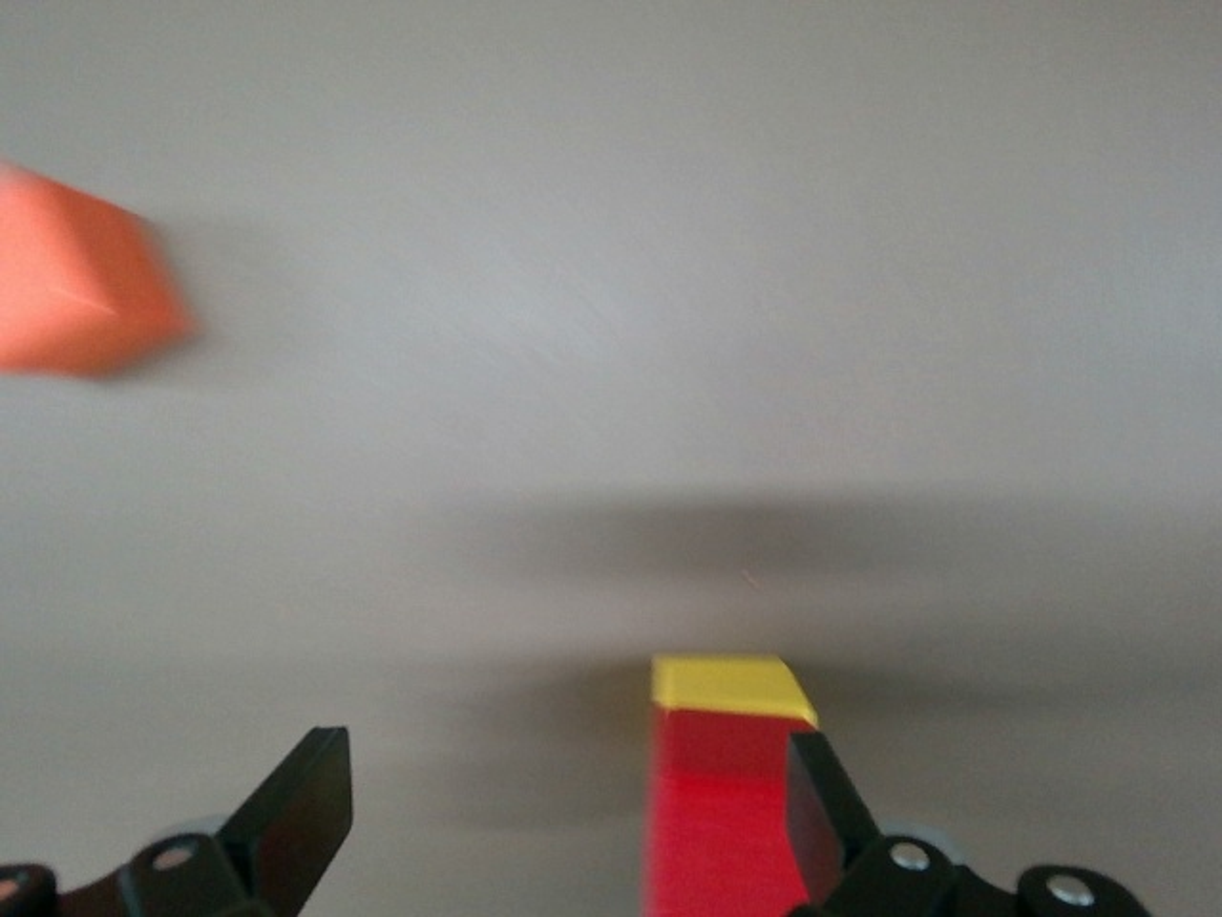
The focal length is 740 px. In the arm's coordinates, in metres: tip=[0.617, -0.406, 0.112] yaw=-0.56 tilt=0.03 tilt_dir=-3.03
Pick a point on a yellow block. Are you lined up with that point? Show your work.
Yellow block: pixel (757, 686)
Where the gripper would land: (598, 592)
Gap right in the image ≈ 0.057 m
Gap up in the image ≈ -0.027 m
Image right, in the arm's axes = (cos(yaw), sin(yaw)) = (cos(-0.56), sin(-0.56)) = (0.847, -0.531)
Image up, in the arm's axes = (-sin(yaw), cos(yaw)) = (0.531, 0.847)
Move = gap right × image right + gap up × image up = 0.057 × (0.847, -0.531) + (-0.027) × (0.531, 0.847) = (0.034, -0.053) m
Goal = tip + move = (0.617, -0.406) + (0.034, -0.053) = (0.651, -0.459) m
Length of the move = √(0.034² + (-0.053)²) = 0.063 m
Lined up (within 0.02 m)? 0.063 ≥ 0.02, so no
